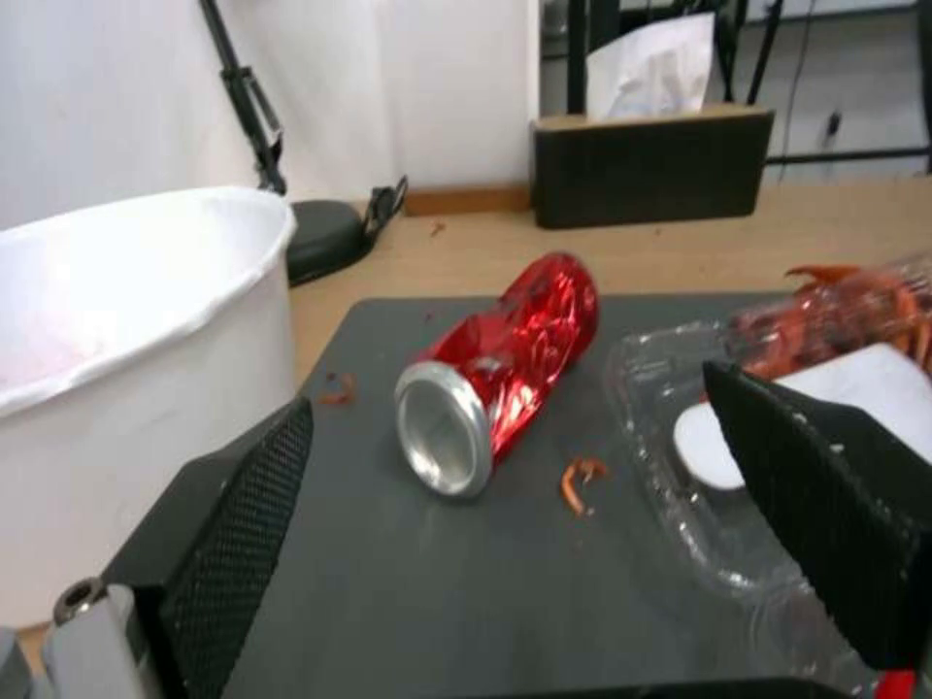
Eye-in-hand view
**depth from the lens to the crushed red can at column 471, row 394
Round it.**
about 25 cm

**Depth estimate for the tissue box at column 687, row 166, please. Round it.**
about 50 cm

